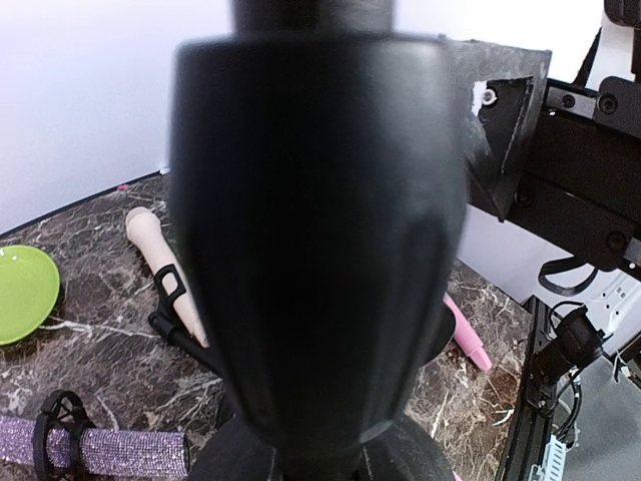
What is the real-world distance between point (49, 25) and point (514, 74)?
48.8 cm

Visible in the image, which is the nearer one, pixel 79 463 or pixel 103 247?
pixel 79 463

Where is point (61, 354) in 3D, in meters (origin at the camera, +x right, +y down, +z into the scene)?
(-0.271, 0.121, 0.289)

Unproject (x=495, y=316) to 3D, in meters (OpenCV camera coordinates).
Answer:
(0.336, 0.136, 0.561)

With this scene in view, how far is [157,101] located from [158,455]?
522 mm

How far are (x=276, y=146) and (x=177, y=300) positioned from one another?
346mm

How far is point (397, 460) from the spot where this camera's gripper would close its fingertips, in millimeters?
35

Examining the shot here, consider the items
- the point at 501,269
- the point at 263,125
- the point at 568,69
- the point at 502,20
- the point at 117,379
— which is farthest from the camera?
the point at 501,269

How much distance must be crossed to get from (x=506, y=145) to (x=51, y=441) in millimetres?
331

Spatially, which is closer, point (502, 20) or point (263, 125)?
point (263, 125)

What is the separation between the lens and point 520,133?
10.0 centimetres

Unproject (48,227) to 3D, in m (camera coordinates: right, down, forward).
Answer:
(-0.385, -0.021, 0.399)

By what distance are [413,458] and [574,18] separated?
0.717 metres

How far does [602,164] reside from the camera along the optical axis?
0.301 ft

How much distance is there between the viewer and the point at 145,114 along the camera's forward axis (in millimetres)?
504

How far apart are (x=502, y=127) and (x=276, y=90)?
102 millimetres

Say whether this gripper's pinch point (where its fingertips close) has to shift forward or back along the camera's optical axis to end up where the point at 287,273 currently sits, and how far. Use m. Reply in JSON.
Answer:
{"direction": "back", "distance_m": 0.052}

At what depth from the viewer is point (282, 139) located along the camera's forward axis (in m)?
0.034

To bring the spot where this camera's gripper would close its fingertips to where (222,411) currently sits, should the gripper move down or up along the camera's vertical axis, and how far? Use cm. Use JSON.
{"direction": "down", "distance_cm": 11.6}

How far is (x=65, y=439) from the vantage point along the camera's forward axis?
0.603 feet

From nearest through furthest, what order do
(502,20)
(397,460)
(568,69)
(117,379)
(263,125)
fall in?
(263,125), (397,460), (117,379), (568,69), (502,20)

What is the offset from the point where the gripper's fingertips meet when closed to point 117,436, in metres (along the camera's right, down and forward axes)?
(-0.151, 0.094, 0.112)

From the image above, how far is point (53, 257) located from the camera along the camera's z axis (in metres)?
0.371

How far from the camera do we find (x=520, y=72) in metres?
0.082

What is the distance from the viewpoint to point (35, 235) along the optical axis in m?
0.381

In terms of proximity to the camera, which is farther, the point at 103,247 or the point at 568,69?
the point at 568,69

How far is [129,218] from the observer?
1.376 feet
